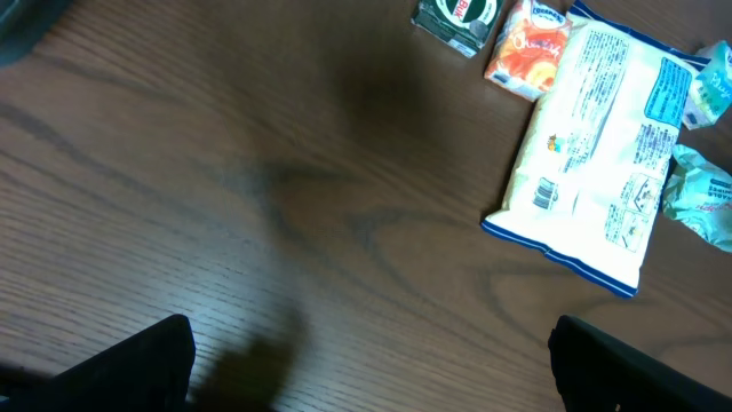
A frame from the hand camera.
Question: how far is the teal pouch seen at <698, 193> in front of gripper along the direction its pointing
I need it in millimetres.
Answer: 229 mm

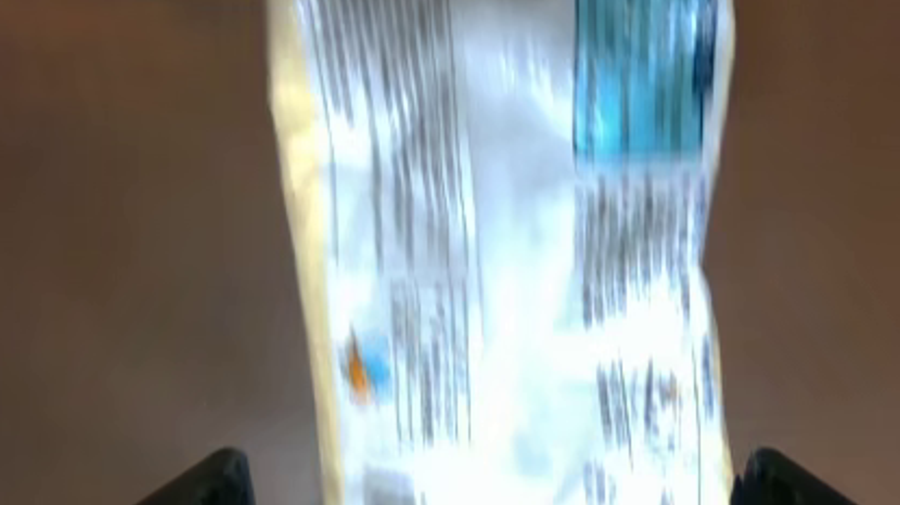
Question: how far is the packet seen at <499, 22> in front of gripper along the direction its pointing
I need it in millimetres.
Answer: 96 mm

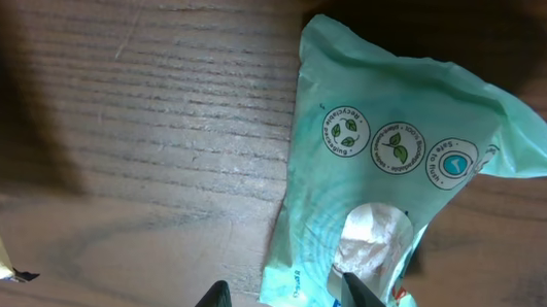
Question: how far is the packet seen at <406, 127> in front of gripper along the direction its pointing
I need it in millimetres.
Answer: 21 mm

